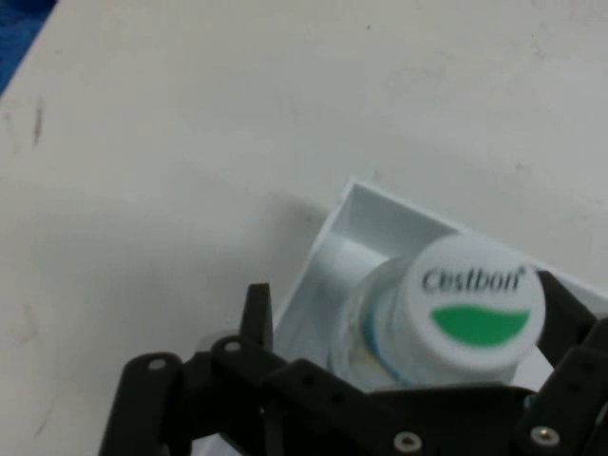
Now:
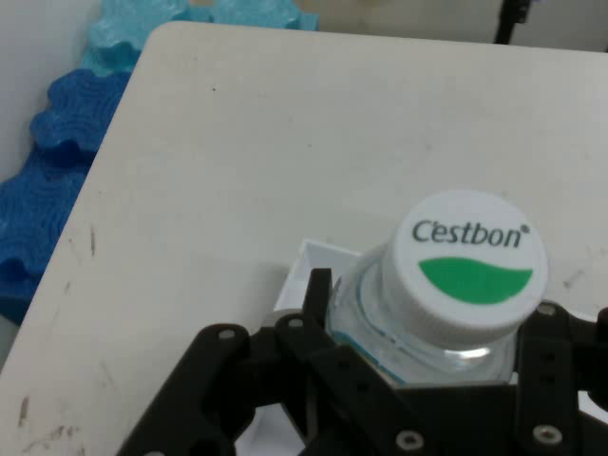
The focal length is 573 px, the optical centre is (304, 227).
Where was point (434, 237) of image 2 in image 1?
moved
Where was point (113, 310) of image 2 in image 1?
[54, 232]
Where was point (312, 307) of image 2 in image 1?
on the gripper
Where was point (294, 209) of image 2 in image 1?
[339, 122]
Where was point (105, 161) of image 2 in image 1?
[73, 7]
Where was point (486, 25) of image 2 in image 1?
out of view
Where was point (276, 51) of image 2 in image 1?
out of view
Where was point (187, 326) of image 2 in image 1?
[159, 274]
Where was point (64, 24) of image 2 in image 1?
out of view
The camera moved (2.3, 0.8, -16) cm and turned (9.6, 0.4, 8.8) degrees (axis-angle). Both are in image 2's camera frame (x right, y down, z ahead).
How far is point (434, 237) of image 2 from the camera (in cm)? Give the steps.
Match in image 1: it moved, so can't triangulate
Depth ≈ 13.2 cm
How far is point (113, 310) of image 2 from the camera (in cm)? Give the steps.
Match in image 1: (54, 232)
Lens distortion: small
Corrected for the turn = (54, 232) rotated by (-9.6, -0.4, -8.8) degrees = (55, 369)
Shift in y = 369 − 310 = 59 px
Pixels from centre = 369 − 227 = 142 px
Depth = (focal length × move down − pixels from centre × move ahead) ÷ shift = (573 × 0.8 − 142 × (-16)) ÷ 59 = (458.4 − (-2272)) ÷ 59 = 2730.4 ÷ 59 = 46.3 cm
